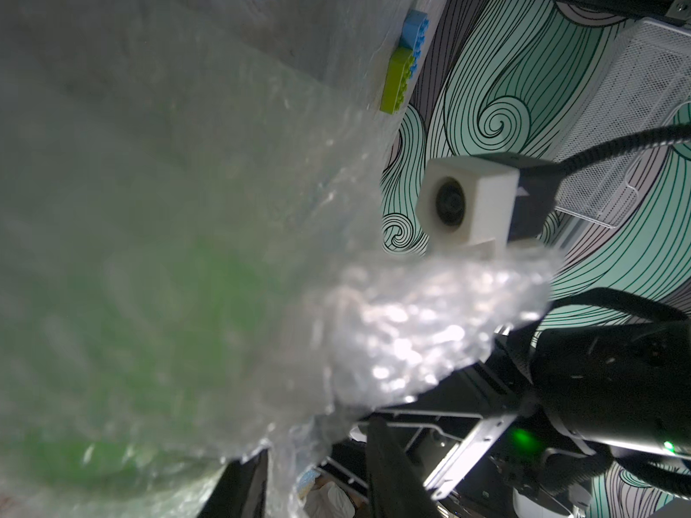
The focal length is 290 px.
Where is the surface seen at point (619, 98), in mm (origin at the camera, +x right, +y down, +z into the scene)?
(475, -263, 562)

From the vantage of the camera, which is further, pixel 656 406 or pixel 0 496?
pixel 656 406

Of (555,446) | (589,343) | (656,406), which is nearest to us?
(656,406)

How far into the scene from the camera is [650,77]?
53.4 centimetres

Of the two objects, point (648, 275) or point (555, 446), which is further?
point (648, 275)

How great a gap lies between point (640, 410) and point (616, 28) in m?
0.649

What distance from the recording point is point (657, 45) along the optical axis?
502 millimetres

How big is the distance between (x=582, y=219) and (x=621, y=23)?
31.7cm

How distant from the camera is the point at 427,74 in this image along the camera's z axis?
2.076 feet

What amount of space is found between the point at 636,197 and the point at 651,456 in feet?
2.038

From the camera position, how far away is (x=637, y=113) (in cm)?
56.4

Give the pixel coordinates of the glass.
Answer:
(177, 336)

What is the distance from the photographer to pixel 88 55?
66mm

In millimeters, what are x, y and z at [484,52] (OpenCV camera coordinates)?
(268, -378, 602)

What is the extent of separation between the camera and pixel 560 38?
0.562 meters

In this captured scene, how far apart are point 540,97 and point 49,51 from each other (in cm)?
74.9

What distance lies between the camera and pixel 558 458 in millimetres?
202

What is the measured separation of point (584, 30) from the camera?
1.792 feet
